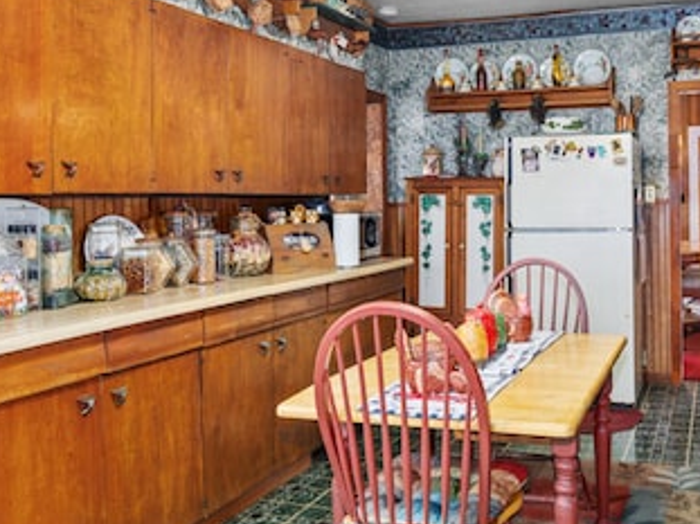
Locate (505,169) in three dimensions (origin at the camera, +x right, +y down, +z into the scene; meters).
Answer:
(1.03, -0.61, 4.94)

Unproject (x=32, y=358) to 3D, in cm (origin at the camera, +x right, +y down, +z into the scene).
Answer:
(-88, 27, 243)

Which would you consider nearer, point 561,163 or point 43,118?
point 43,118

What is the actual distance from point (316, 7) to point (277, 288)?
1691 mm

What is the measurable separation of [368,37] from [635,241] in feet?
7.10

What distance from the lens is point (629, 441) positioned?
3966 mm

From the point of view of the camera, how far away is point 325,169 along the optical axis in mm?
4498

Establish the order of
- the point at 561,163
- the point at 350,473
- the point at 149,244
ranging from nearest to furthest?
the point at 350,473 < the point at 149,244 < the point at 561,163

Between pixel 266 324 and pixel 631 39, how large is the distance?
131 inches

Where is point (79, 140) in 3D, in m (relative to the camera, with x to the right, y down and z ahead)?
(-0.92, -0.43, 2.87)

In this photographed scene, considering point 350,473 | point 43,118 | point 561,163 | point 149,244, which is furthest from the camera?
point 561,163

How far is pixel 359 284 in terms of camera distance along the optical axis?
14.2 feet

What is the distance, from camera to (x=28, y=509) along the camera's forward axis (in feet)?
8.01

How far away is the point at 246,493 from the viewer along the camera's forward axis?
3438 millimetres

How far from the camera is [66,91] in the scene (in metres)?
2.81

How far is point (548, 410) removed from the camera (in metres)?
1.99

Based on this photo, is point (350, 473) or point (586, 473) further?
point (586, 473)

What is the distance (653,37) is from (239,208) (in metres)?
3.06

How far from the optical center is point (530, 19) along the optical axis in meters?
5.32

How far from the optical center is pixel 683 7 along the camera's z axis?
4.83 meters

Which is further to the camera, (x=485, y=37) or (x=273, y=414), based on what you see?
(x=485, y=37)

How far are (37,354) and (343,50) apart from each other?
295 centimetres

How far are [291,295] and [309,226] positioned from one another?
26.6 inches
